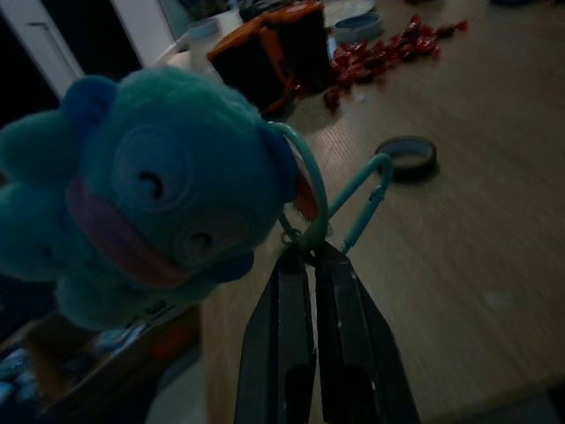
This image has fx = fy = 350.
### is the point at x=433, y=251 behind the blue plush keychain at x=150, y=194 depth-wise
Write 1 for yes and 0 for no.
1

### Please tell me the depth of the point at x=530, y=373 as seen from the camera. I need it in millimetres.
156 mm

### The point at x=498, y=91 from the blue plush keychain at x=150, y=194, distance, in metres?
0.371 m

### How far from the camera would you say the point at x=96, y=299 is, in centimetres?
11.1 cm

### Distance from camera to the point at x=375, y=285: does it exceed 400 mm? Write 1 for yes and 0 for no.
0

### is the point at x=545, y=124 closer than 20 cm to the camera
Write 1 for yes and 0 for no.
0

